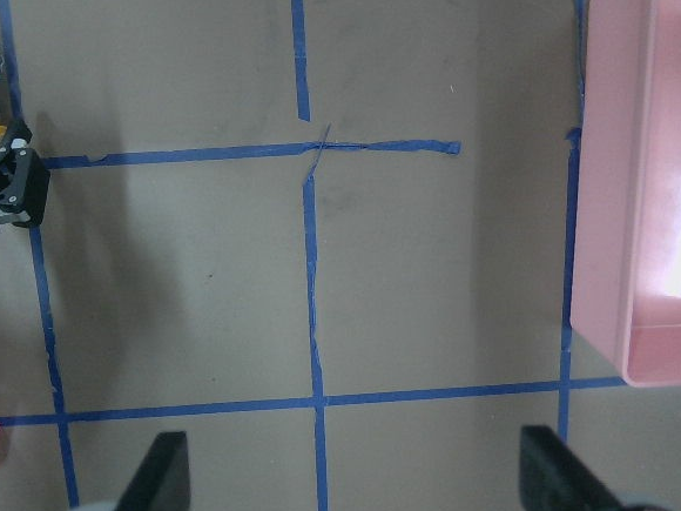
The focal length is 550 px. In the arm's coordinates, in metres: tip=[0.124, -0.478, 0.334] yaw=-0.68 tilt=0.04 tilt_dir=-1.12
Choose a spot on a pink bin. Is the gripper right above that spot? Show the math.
Pink bin: at (627, 304)
Spot straight below the gripper: (313, 265)
Offset right in the image: about 0.228 m
Offset up in the image: about -0.021 m
Image right, in the arm's axes = (cos(yaw), sin(yaw)) = (cos(-0.68), sin(-0.68)) = (0.778, -0.629)
Image up, in the arm's axes = (-sin(yaw), cos(yaw)) = (0.629, 0.778)
Move = offset right * image right + offset up * image up = 0.228 * (0.778, -0.629) + (-0.021) * (0.629, 0.778) = (0.164, -0.160) m
New position = tip + move = (0.124, -0.478) + (0.164, -0.160) = (0.288, -0.638) m
Distance to move = sqrt(0.164^2 + (-0.160)^2) = 0.229 m
Lined up (within 0.02 m)? 0.229 >= 0.02, so no
